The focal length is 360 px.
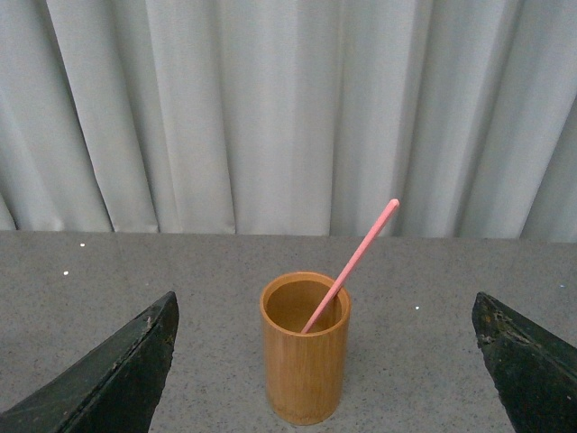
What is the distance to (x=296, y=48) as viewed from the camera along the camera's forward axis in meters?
0.490

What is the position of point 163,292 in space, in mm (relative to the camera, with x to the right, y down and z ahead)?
(-179, 103, 513)

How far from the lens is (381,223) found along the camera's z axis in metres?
0.305

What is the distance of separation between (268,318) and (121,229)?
450 mm

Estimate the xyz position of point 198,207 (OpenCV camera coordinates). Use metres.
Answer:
(-0.155, -0.022, 0.619)

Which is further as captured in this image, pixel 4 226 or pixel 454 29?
pixel 4 226

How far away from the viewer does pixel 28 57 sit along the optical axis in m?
0.502

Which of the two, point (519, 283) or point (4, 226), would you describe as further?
point (4, 226)

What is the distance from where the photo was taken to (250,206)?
0.641 meters

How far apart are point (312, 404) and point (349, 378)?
0.248 feet

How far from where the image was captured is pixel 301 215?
0.623 m

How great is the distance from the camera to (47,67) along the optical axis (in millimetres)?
512

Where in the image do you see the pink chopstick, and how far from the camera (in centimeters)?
(356, 257), 31.3 centimeters

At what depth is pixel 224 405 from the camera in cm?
36.7

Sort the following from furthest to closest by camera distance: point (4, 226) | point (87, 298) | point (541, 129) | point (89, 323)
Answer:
point (4, 226) > point (541, 129) > point (87, 298) > point (89, 323)

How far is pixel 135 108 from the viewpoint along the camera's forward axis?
564 millimetres

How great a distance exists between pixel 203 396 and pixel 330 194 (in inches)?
14.82

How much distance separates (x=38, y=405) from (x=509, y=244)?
70.1cm
